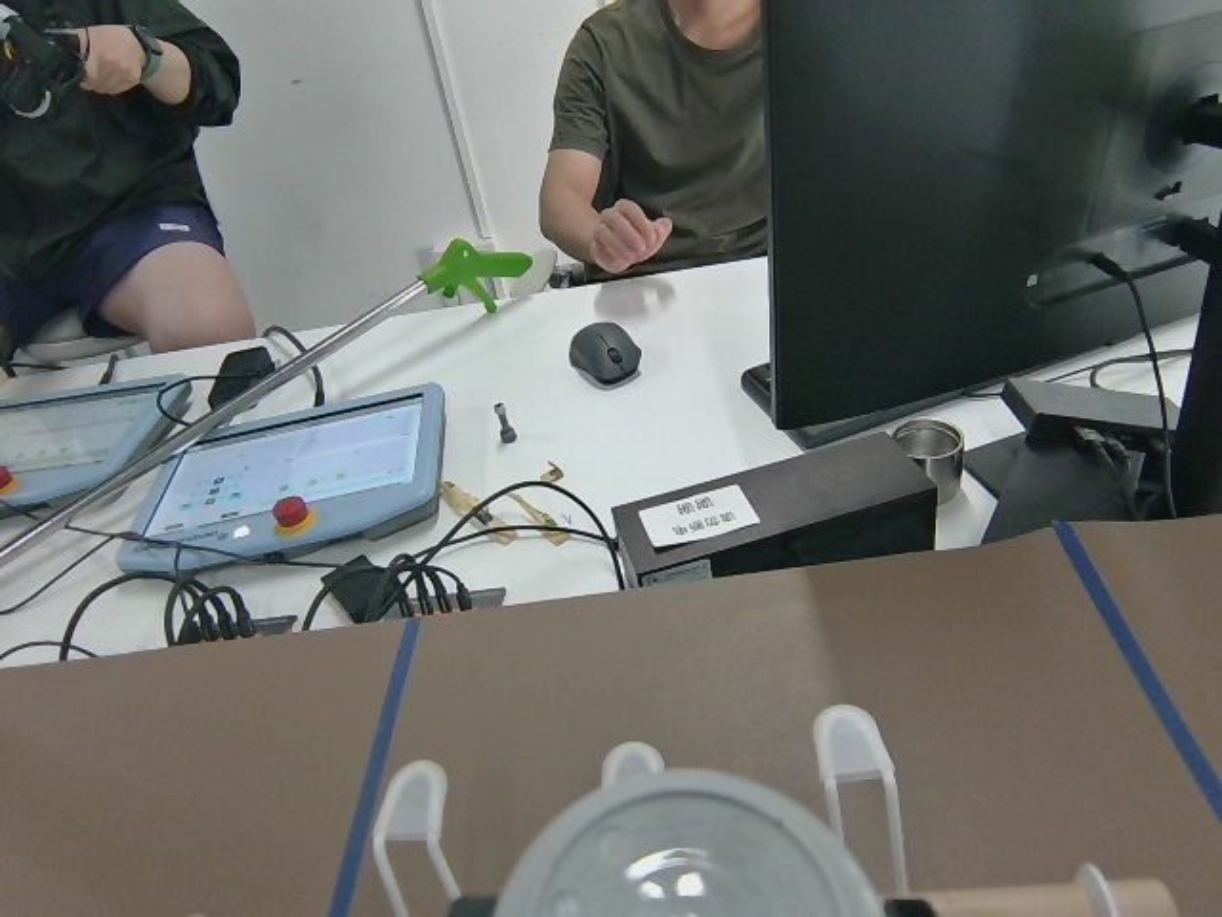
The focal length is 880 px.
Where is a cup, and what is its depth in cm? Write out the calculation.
Position in the image: (930, 440)
Edges: (915, 418), (959, 481)
Apparent size = √((959 − 915)² + (481 − 418)²) = 77 px
Actual size ≈ 6.1 cm
Distance from the camera = focal length × actual size / apparent size = 880 × 6.1 / 77 = 69.7 cm
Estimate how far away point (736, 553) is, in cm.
62.3
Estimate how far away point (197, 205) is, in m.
1.506
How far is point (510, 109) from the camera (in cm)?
222.3
